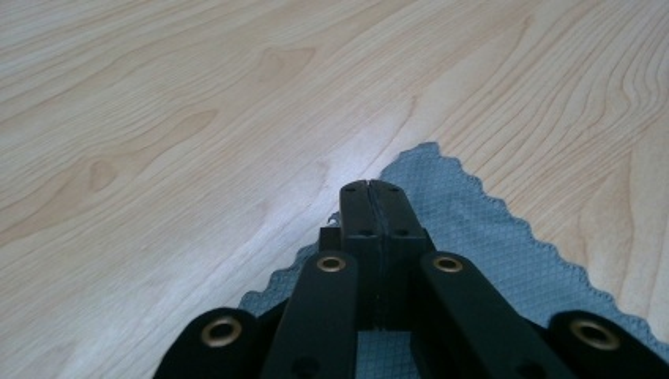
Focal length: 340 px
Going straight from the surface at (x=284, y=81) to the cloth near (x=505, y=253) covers thirteen centimetres.
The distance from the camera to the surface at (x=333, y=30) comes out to twenty centimetres.
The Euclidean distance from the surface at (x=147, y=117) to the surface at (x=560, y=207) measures twenty centimetres.
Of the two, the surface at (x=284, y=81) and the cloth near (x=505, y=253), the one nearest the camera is the cloth near (x=505, y=253).
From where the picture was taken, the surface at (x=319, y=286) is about seven centimetres away.
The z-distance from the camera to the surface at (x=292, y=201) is fifteen centimetres.
